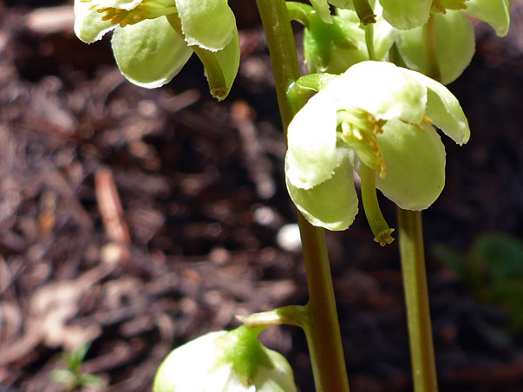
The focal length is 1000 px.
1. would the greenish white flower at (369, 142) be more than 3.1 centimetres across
No.
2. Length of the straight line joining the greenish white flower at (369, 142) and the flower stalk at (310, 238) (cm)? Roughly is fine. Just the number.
1
